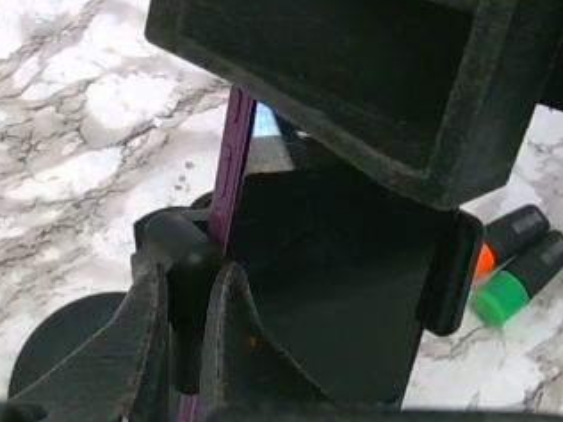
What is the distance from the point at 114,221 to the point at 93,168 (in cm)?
3.9

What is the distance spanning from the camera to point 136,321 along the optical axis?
108mm

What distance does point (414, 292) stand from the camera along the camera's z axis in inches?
7.38

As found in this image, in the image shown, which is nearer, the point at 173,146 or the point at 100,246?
the point at 100,246

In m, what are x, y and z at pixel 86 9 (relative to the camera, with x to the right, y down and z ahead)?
(-0.138, -0.142, 0.480)

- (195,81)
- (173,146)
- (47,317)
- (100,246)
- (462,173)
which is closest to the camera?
(462,173)

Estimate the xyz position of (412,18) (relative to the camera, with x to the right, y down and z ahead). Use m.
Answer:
(0.018, -0.027, 0.098)

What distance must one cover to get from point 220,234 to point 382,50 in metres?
0.061

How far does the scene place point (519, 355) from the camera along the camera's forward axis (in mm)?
466

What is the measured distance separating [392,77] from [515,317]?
414 millimetres

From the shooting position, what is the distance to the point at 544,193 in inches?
21.81

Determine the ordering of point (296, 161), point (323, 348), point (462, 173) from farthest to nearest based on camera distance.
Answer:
point (323, 348) > point (296, 161) > point (462, 173)

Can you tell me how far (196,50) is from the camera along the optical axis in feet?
0.416

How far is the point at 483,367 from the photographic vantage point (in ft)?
1.477

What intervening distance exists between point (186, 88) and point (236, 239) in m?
0.346

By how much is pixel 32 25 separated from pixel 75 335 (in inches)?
8.86

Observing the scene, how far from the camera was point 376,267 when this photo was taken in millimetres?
175

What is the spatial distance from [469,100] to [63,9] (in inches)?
17.63

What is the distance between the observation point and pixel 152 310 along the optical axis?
113 millimetres

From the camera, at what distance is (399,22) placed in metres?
0.099

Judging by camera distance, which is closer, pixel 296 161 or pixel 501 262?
pixel 296 161

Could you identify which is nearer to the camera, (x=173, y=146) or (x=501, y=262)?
(x=173, y=146)

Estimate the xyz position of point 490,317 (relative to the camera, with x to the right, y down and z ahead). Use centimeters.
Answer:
(13.4, 6.9, 46.3)
